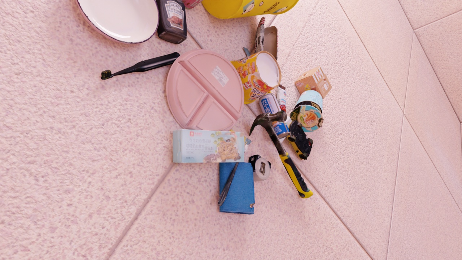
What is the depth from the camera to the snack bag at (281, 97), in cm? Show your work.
Edge pixels: (280, 84), (281, 110)
True size across the view ≈ 8.5 cm
Size in the image = sqrt((281 - 280)^2 + (110 - 84)^2) = 26 px
Focal length ≈ 330 px
Distance from the camera = focal length * true size / size in the image = 330 * 8.5 / 26 = 107.9 cm
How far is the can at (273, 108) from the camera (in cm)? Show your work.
Edge pixels: (264, 95), (283, 140)
True size across the view ≈ 14.6 cm
Size in the image = sqrt((283 - 264)^2 + (140 - 95)^2) = 49 px
Distance from the camera = focal length * true size / size in the image = 330 * 14.6 / 49 = 98.3 cm
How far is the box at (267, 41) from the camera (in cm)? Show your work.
Edge pixels: (262, 17), (277, 60)
True size across the view ≈ 14.3 cm
Size in the image = sqrt((277 - 262)^2 + (60 - 17)^2) = 46 px
Distance from the camera = focal length * true size / size in the image = 330 * 14.3 / 46 = 102.6 cm
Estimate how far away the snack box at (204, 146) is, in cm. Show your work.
Edge pixels: (172, 146), (244, 146)
True size across the view ≈ 16.9 cm
Size in the image = 244 - 172 = 72 px
Distance from the camera = focal length * true size / size in the image = 330 * 16.9 / 72 = 77.5 cm
